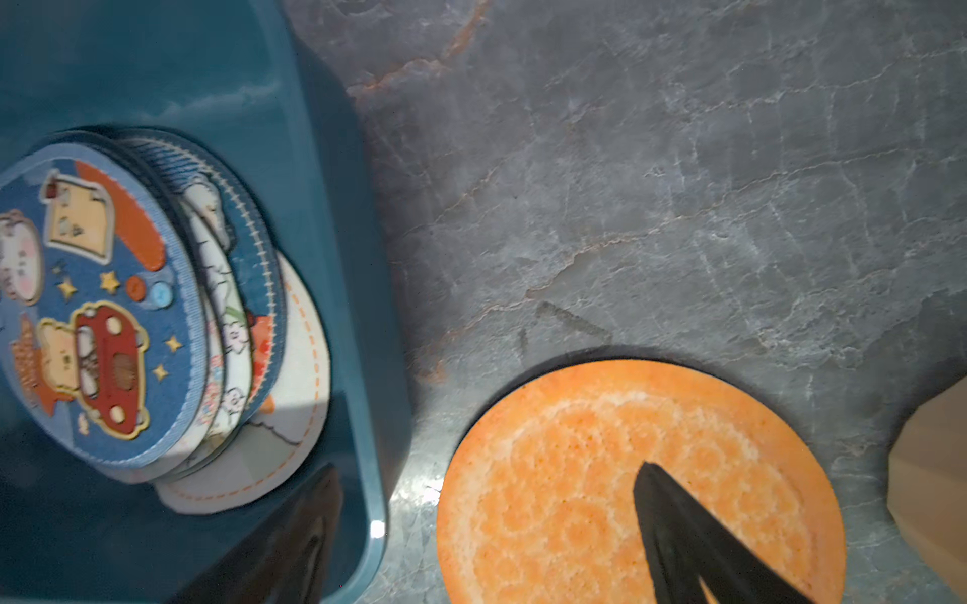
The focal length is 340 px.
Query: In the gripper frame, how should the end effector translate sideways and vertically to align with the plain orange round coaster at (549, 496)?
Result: Shift 3.6 cm to the right and 9.0 cm down.
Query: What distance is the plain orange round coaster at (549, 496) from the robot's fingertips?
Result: I estimate 11.4 cm.
